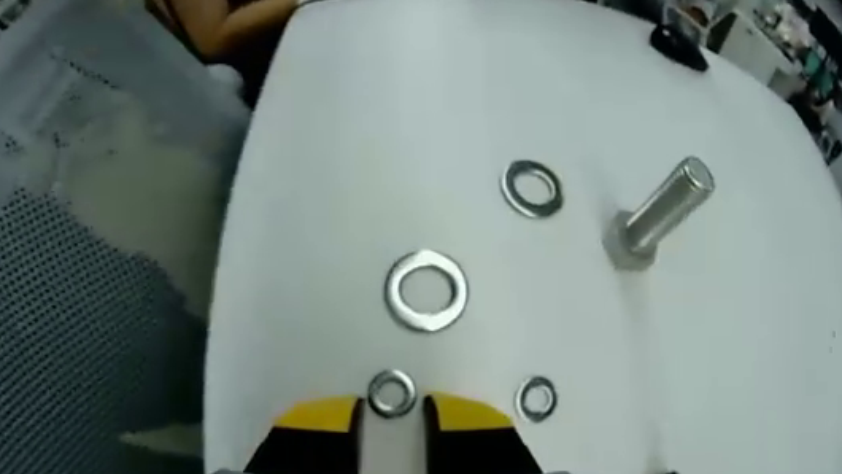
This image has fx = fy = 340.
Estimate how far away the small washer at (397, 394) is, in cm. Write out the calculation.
Real size ≈ 2.0 cm
Endpoints: (367, 394), (417, 394)
Apparent size = 417 - 367 = 50 px
Depth = focal length * real size / apparent size = 340 * 2.0 / 50 = 13.6 cm
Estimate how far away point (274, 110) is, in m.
0.204
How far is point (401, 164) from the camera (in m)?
0.176
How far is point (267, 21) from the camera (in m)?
0.403
